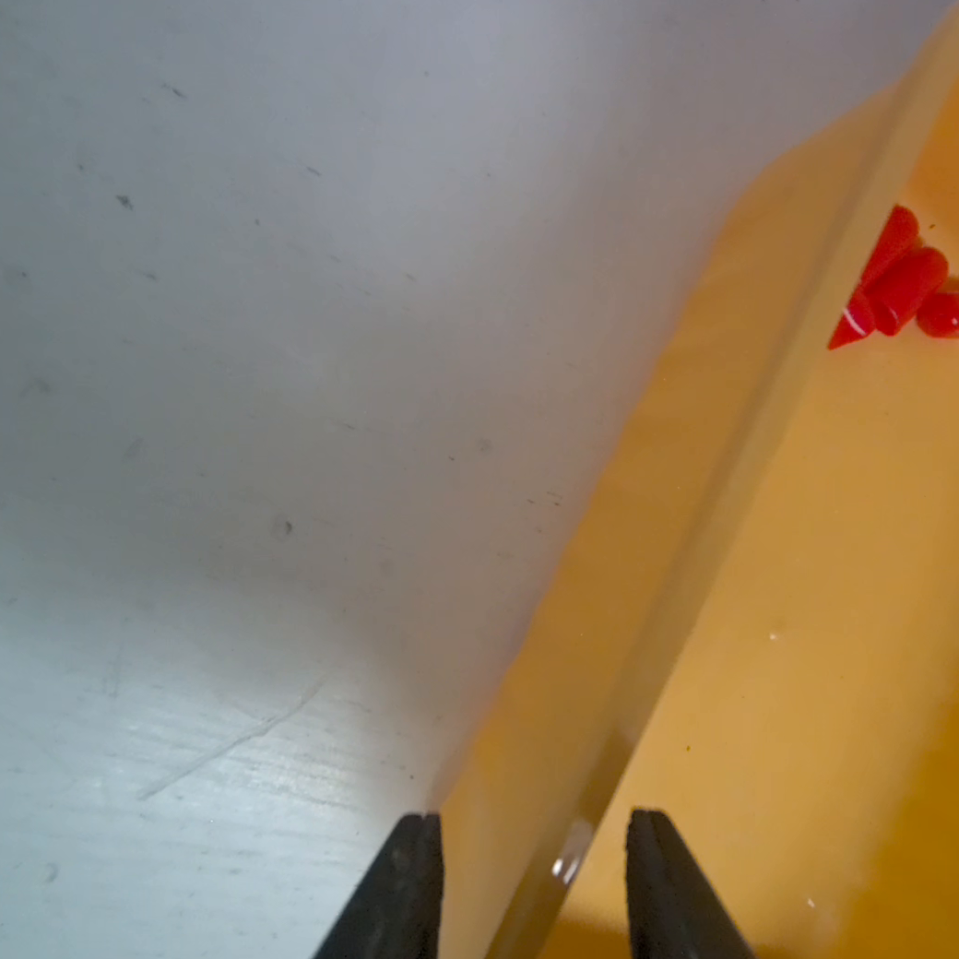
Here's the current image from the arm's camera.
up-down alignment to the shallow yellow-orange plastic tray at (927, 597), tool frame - 25 mm down
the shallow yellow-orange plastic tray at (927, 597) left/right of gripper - right
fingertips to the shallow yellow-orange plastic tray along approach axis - 94 mm
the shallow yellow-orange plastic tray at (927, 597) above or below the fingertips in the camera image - above
